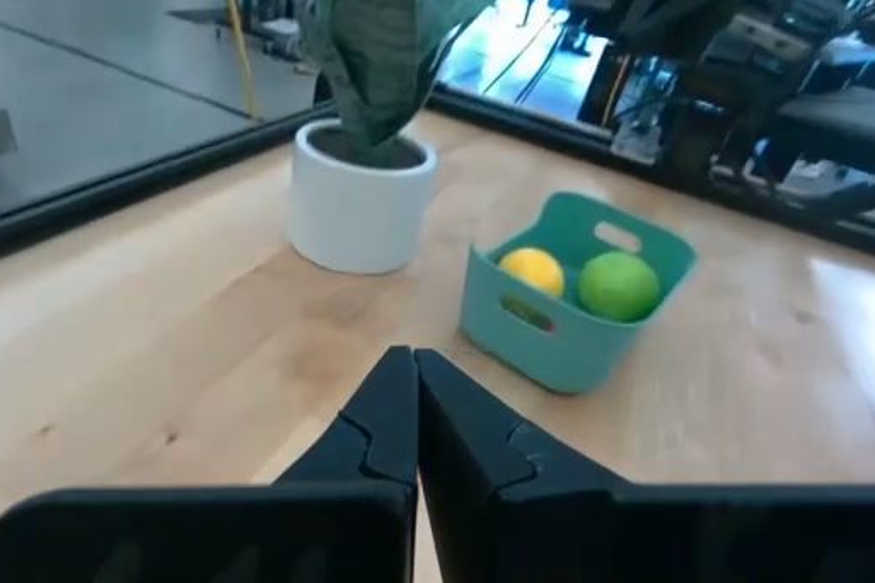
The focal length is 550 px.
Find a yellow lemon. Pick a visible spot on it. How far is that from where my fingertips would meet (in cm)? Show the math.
Where the fingertips would meet: pixel (418, 377), depth ≈ 11.0 cm
Yellow lemon: pixel (527, 261), depth ≈ 33.7 cm
Forward = object depth − fingertip depth = 33.7 − 11.0 = 22.7 cm
Right of the fingertips ≈ 8.8 cm
Down from the fingertips ≈ -3.1 cm
Total distance = √(forward² + right² + down²) = √(22.7² + 8.8² + (-3.1)²) = 24.5 cm
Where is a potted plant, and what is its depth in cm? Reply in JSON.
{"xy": [384, 17], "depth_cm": 27.7}
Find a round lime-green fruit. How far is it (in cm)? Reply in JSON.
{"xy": [620, 282], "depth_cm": 35.2}
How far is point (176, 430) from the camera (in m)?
0.244
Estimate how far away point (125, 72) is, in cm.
316.5
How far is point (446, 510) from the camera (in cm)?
8.1
